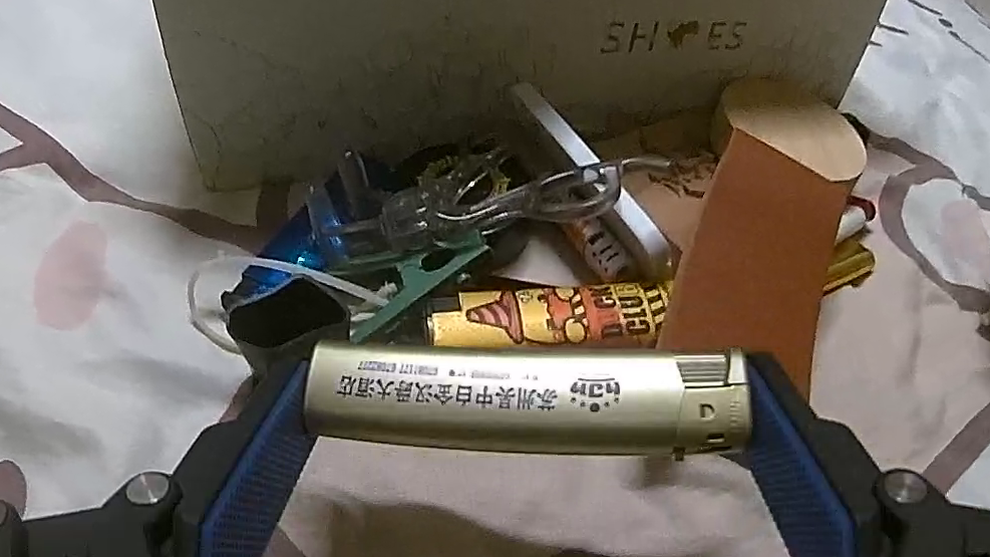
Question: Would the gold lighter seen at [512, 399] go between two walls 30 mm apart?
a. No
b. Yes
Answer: b.

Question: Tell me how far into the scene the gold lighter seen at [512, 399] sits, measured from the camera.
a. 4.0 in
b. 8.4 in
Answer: a.

